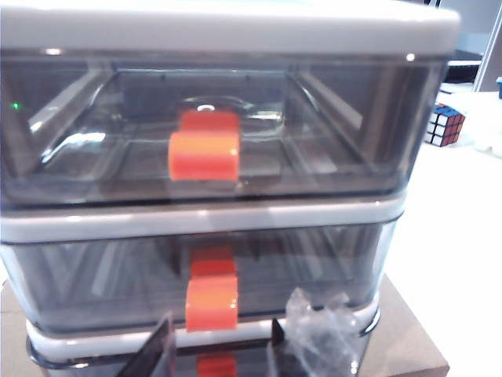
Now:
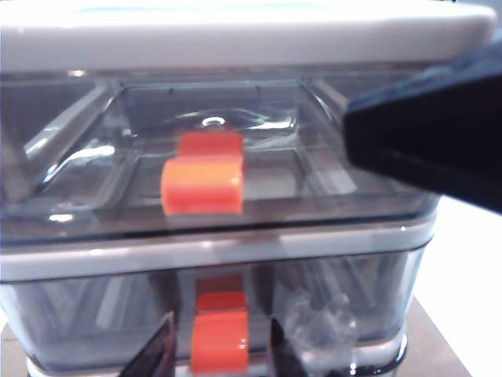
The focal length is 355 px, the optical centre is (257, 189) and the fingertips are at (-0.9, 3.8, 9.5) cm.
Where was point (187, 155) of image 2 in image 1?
[188, 130]
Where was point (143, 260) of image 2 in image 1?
[142, 226]
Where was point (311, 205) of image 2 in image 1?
[297, 182]
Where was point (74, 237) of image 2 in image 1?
[75, 203]
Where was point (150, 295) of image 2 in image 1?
[144, 263]
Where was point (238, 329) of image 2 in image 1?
[229, 291]
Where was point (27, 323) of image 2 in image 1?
[28, 285]
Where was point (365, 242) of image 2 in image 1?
[343, 214]
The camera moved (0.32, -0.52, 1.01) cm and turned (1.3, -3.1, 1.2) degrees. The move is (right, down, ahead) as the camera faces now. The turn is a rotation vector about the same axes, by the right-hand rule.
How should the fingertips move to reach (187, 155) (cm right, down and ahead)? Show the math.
Match in image 1: (188, 130)
Lens distortion: small
With the camera's turn undone = (188, 130) rotated by (-1.3, 3.1, -1.2) degrees = (207, 140)
Parallax in x = 207 - 187 = 20 px
Pixels from centre = 207 - 257 = -50 px
Depth = (focal length * move right - pixels from centre * move ahead) / parallax = (355 * 0.32 - (-50) * 1.01) / 20 = (113.6 - (-50.5)) / 20 = 164.1 / 20 = 8.2 cm
Right of the camera = (x - centre x) * depth / focal length = (187 - 257) * 8.2 / 355 = -1.6 cm
Down from the camera = (y - centre y) * depth / focal length = (155 - 189) * 8.2 / 355 = -0.8 cm
Offset = (right, down, depth) - fingertips = (-1.6, -0.8, 8.2) - (-0.9, 3.8, 9.5) = (-0.7, -4.6, -1.3) cm
Is that point where the fingertips would close? no
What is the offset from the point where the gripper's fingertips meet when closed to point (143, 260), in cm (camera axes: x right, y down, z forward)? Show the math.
Match in image 1: (142, 226)
Lens distortion: small
With the camera's turn undone = (142, 226) rotated by (-1.3, 3.1, -1.2) degrees = (163, 236)
Parallax in y = 236 - 260 = -24 px
Pixels from centre = 236 - 189 = 47 px
Depth = (focal length * move down - pixels from centre * move ahead) / parallax = (355 * (-0.52) - 47 * 1.01) / (-24) = (-184.6 - 47.47) / (-24) = -232.07 / (-24) = 9.7 cm
Right of the camera = (x - centre x) * depth / focal length = (143 - 257) * 9.7 / 355 = -3.1 cm
Down from the camera = (y - centre y) * depth / focal length = (260 - 189) * 9.7 / 355 = 1.9 cm
Offset = (right, down, depth) - fingertips = (-3.1, 1.9, 9.7) - (-0.9, 3.8, 9.5) = (-2.2, -1.9, 0.2) cm
Is that point where the fingertips would close? maybe
